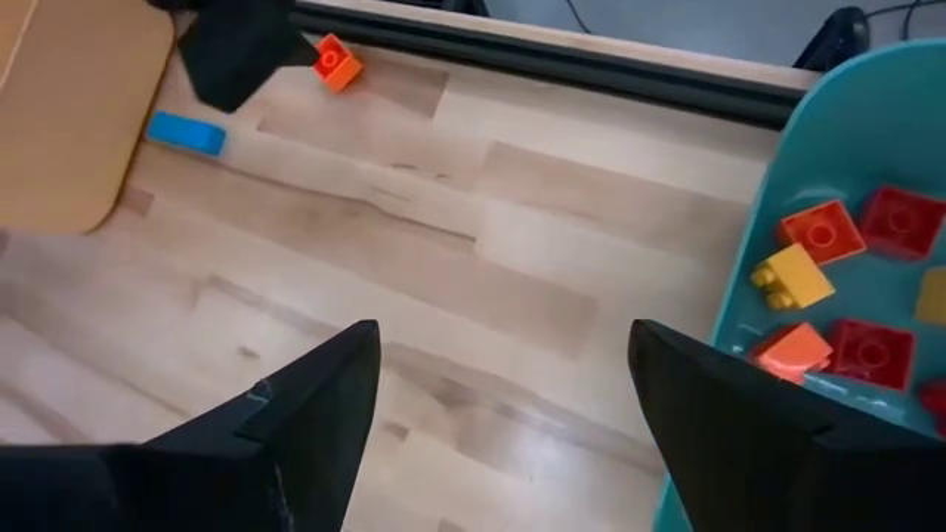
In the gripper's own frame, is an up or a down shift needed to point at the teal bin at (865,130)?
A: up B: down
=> A
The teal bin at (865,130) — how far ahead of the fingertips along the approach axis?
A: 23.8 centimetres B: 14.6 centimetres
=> B
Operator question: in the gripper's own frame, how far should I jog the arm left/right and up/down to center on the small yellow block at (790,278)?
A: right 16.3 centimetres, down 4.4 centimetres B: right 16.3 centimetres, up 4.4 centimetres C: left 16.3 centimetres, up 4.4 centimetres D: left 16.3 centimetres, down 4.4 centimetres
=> A
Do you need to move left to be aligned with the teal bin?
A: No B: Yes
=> A
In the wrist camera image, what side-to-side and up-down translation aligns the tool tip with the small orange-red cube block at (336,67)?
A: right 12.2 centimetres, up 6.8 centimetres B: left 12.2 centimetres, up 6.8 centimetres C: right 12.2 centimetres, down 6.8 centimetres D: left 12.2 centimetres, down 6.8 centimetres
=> B
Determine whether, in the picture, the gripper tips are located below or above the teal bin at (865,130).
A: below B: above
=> A
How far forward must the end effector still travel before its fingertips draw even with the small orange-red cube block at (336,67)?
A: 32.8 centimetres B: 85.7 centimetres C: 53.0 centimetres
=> A
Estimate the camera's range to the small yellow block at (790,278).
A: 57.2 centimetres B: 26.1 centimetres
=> B
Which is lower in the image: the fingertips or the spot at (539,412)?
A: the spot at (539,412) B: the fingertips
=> A
